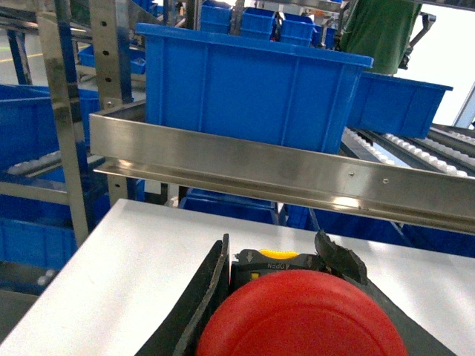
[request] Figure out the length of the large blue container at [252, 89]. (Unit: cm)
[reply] About 32.6 cm.
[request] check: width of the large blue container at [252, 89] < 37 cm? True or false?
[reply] true
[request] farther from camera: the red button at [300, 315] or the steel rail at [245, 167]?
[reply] The more distant is the steel rail.
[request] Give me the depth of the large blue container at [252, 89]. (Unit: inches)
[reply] 18.1 in from the camera.
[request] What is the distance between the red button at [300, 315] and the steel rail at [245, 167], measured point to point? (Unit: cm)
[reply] Around 44.0 cm, point to point.
